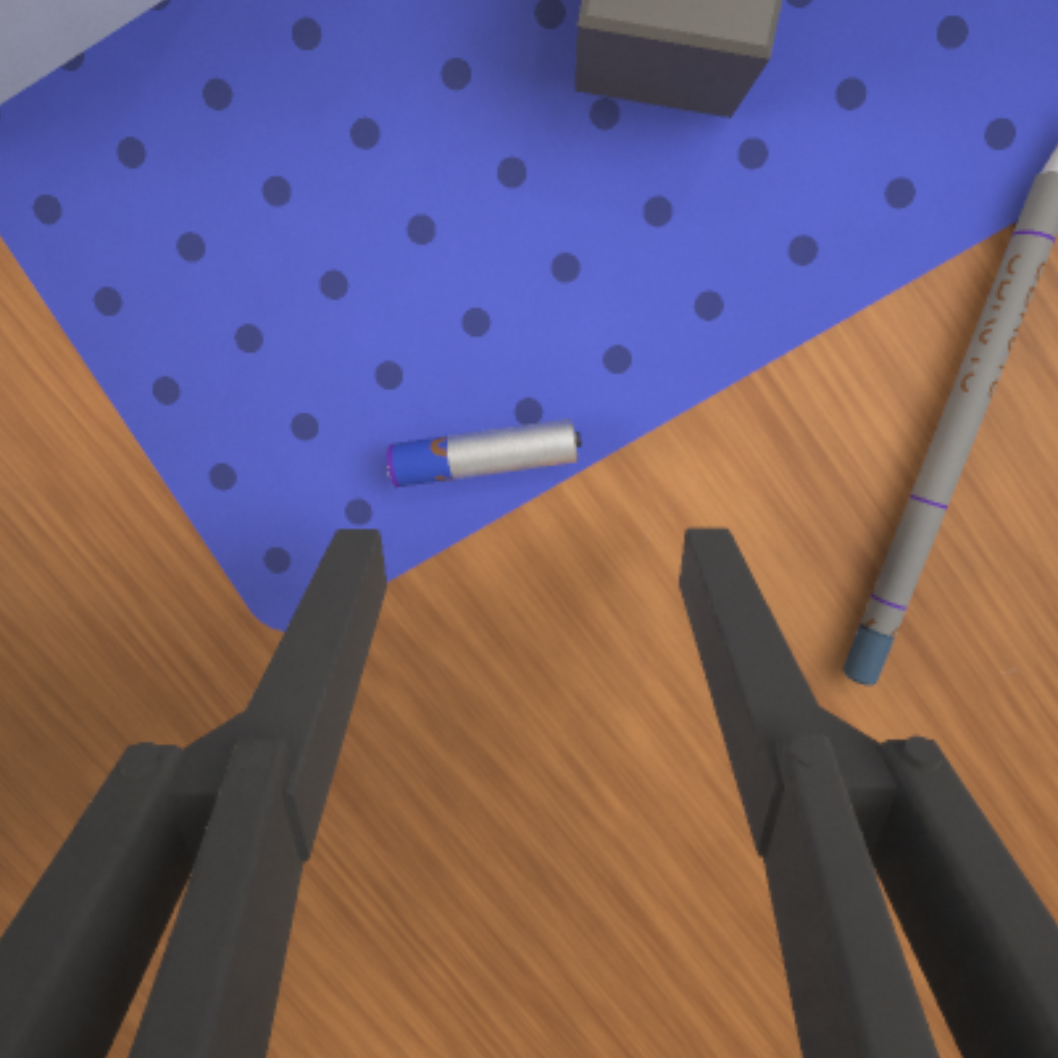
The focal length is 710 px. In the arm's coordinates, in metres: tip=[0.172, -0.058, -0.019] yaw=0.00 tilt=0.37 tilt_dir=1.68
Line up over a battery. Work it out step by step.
Battery: at (482, 453)
Spot straight below the gripper: (538, 527)
Gap right in the image ≈ -0.012 m
Gap up in the image ≈ 0.020 m
Image right, in the arm's axes = (cos(yaw), sin(yaw)) = (cos(0.00), sin(0.00)) = (1.000, 0.000)
Image up, in the arm's axes = (-sin(yaw), cos(yaw)) = (0.000, 1.000)
Move = gap right × image right + gap up × image up = -0.012 × (1.000, 0.000) + 0.020 × (0.000, 1.000) = (-0.012, 0.020) m
New position = tip + move = (0.172, -0.058) + (-0.012, 0.020) = (0.160, -0.038) m
Length of the move = √((-0.012)² + 0.020²) = 0.023 m
Lined up already (within 0.02 m)? 0.023 ≥ 0.02, so no
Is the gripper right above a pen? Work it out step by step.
Pen: at (967, 406)
Spot straight below the gripper: (538, 527)
Gap right in the image ≈ 0.098 m
Gap up in the image ≈ 0.031 m
Image right, in the arm's axes = (cos(yaw), sin(yaw)) = (cos(0.00), sin(0.00)) = (1.000, 0.000)
Image up, in the arm's axes = (-sin(yaw), cos(yaw)) = (0.000, 1.000)
Move = gap right × image right + gap up × image up = 0.098 × (1.000, 0.000) + 0.031 × (0.000, 1.000) = (0.098, 0.031) m
New position = tip + move = (0.172, -0.058) + (0.098, 0.031) = (0.270, -0.027) m
Length of the move = √(0.098² + 0.031²) = 0.103 m
Lined up (within 0.02 m)? 0.103 ≥ 0.02, so no
